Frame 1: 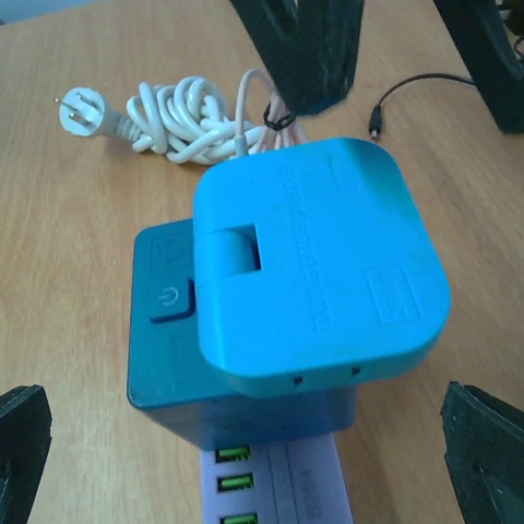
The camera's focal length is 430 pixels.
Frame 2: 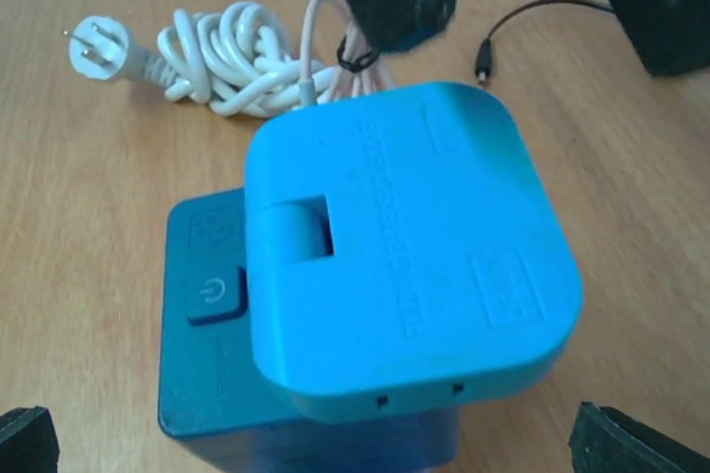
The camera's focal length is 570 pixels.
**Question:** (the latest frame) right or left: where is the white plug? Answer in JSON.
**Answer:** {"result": "left"}

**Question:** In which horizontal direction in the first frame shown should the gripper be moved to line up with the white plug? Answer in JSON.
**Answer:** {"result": "left"}

